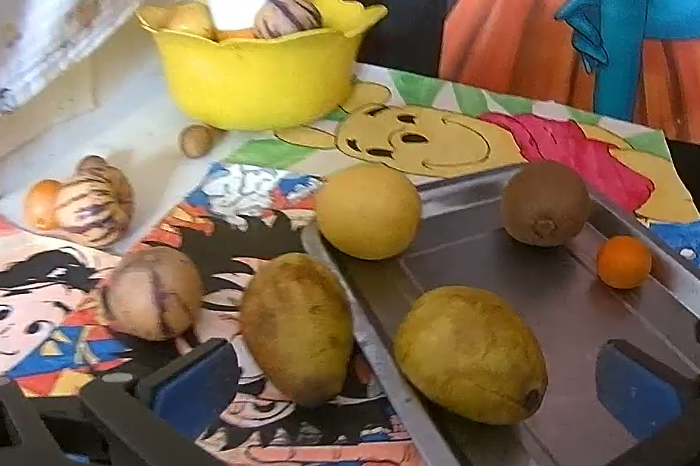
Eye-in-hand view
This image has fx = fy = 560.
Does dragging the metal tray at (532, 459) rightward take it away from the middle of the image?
yes
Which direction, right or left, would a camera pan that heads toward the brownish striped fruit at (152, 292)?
left
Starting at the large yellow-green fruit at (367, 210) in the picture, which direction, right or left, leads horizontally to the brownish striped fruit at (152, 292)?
left
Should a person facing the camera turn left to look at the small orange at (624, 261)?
yes
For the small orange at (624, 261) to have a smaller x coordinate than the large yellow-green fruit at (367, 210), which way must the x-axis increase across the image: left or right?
left
